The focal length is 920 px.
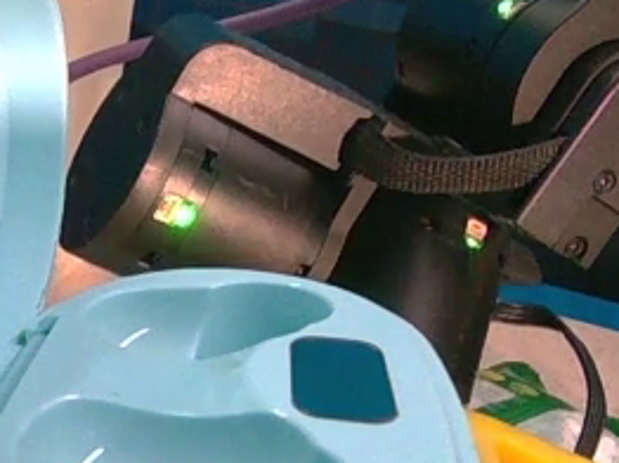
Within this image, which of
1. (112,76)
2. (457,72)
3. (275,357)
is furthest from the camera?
(112,76)

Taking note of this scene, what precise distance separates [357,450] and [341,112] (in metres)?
0.164

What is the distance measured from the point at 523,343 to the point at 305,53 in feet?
0.945

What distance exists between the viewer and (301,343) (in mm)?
82

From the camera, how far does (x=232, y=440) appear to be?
71 millimetres

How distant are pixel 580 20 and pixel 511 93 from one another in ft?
0.077

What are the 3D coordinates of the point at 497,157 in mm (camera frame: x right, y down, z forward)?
(44, -18, 225)

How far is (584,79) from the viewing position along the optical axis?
0.225 metres

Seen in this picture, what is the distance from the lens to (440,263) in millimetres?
257

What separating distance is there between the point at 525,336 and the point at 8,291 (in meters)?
0.605

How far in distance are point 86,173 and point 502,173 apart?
105 mm

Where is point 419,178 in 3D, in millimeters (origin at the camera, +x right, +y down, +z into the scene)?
(26, -13, 224)

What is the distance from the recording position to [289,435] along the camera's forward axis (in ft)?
0.230

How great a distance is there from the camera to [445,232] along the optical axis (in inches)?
10.17

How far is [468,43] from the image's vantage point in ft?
0.820

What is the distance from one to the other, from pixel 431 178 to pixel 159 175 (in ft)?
0.212

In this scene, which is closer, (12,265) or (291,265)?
(12,265)

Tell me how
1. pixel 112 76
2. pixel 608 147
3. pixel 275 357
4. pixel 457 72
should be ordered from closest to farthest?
pixel 275 357, pixel 608 147, pixel 457 72, pixel 112 76

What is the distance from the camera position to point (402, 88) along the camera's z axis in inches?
11.06

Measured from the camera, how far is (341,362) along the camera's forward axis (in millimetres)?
80

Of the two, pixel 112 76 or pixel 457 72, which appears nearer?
pixel 457 72

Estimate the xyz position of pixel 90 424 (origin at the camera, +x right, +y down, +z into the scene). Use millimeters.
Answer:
(-17, 15, 71)
